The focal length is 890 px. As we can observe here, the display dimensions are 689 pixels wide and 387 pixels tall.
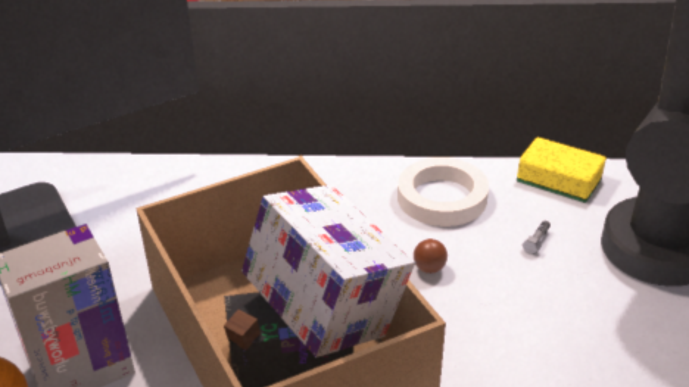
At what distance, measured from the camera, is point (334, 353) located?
0.884 m

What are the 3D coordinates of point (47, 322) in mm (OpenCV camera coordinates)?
(-282, 123, 821)

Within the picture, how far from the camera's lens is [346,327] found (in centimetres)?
81.7

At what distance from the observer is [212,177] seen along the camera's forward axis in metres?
1.194

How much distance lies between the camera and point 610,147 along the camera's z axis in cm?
136.4

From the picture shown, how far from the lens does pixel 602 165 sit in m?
1.151

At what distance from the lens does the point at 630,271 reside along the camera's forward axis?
1025 millimetres

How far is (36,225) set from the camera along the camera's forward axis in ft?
3.609

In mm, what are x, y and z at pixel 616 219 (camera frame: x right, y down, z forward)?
(310, 32, 1058)

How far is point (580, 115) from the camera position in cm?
133.2

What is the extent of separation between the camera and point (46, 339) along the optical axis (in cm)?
83.0
